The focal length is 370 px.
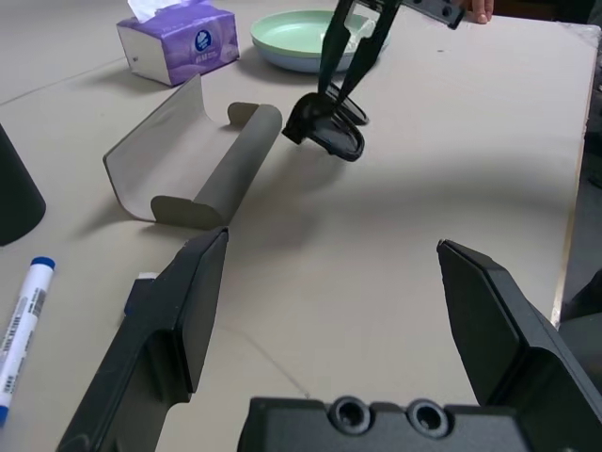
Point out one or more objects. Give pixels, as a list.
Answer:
- open grey oblong glasses case (202, 170)

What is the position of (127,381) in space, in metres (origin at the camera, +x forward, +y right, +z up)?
(0.068, -0.032, -0.028)

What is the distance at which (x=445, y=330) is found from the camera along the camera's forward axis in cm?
22.3

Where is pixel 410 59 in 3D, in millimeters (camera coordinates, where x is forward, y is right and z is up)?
(515, 153, 236)

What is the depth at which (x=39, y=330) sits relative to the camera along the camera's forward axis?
0.736ft

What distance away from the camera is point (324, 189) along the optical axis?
31.7 centimetres

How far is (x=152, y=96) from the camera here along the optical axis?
44.8 cm

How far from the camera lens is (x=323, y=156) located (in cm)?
35.1

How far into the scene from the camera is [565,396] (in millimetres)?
71

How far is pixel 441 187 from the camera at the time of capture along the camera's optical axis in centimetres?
31.4

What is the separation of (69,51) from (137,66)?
17.8 centimetres

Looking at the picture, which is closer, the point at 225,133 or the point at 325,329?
the point at 325,329

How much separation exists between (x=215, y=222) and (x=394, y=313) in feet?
0.458

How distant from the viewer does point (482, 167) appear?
0.334m

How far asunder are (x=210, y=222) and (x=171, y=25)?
29.6 cm

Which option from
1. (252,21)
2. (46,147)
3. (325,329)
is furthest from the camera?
(252,21)

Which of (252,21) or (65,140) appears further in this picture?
(252,21)

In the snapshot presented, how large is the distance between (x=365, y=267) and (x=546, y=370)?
18.0cm
